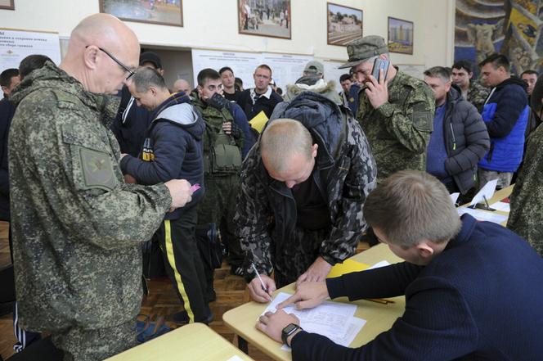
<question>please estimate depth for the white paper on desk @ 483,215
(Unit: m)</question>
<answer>It's 2.55 metres away.</answer>
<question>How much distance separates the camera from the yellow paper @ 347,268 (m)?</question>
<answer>About 2.01 metres from the camera.</answer>
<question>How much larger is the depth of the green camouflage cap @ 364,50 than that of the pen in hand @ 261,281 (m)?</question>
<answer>The green camouflage cap @ 364,50 sits 0.85 metres further back.</answer>
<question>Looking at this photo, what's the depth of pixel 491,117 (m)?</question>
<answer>It's about 3.56 metres away.</answer>
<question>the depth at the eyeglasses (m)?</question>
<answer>1.60 metres or so.</answer>
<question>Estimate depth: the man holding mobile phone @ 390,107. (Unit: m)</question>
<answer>The man holding mobile phone @ 390,107 sits about 2.61 metres away.</answer>
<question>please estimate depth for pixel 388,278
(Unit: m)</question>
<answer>Maybe 1.73 metres.</answer>
